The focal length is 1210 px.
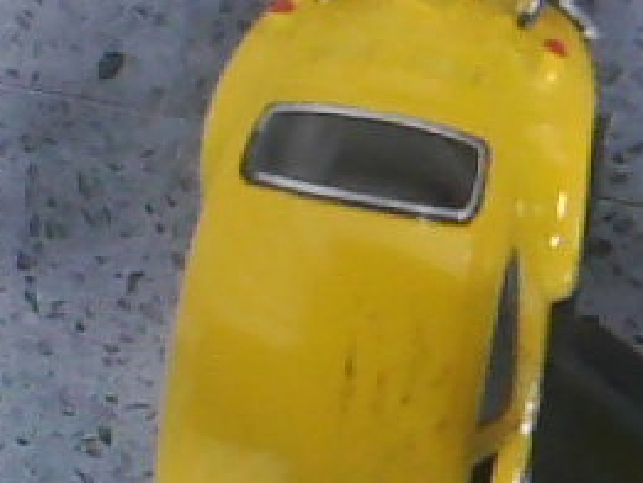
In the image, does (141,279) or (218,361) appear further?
(141,279)

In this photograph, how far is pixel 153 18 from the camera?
16.4 cm

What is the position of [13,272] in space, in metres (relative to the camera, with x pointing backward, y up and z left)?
(-0.177, -0.005, 0.045)

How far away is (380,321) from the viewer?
4.84 inches

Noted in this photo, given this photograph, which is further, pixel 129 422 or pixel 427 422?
pixel 129 422

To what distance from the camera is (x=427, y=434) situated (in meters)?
0.124

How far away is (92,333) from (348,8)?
6.7 centimetres

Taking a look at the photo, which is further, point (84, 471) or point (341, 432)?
point (84, 471)

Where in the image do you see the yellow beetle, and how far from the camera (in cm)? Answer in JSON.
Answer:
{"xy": [368, 375], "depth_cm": 12.4}

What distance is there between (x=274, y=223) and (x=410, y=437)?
0.99 inches

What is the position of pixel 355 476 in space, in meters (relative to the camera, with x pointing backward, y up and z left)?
(-0.125, -0.023, -0.003)

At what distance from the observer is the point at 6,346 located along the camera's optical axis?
180mm

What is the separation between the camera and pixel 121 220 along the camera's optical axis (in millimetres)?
171

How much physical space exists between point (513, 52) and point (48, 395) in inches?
3.48

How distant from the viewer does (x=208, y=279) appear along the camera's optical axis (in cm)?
12.7

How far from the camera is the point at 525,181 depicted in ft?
0.421

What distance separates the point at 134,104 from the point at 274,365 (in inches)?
2.24

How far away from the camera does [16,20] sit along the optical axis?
170 mm
